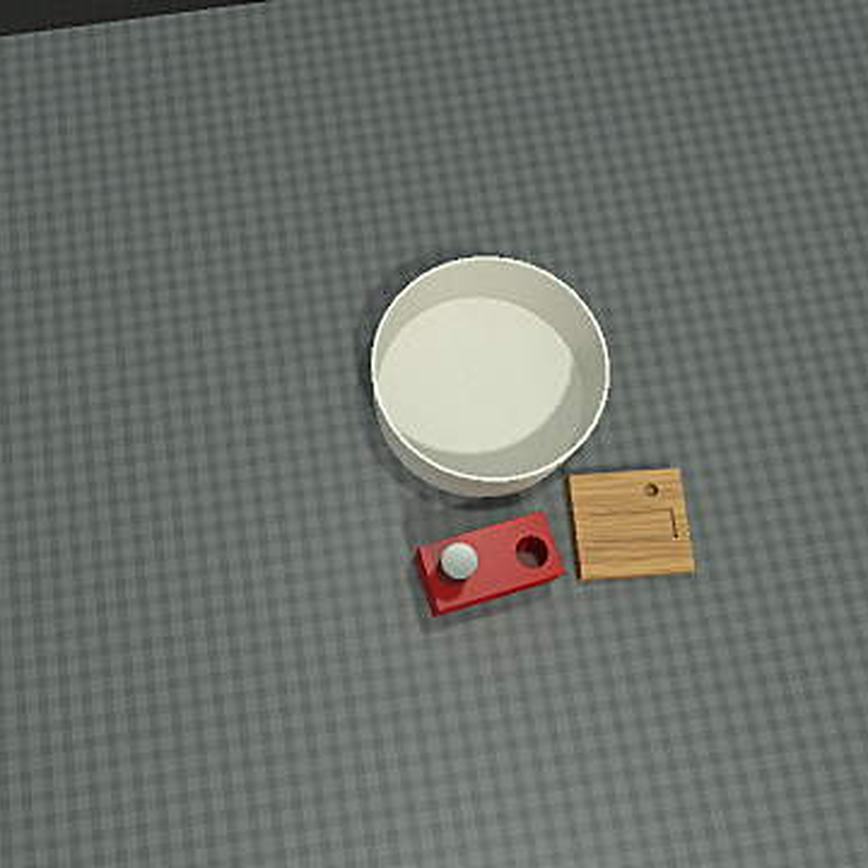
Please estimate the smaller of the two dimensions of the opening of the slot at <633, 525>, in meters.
0.020
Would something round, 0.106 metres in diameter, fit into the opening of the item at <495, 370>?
Yep
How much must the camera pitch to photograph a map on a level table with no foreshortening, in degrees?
16
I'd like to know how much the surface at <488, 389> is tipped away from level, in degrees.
0
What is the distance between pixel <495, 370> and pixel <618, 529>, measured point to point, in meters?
0.141
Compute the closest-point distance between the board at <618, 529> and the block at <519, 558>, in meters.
0.018
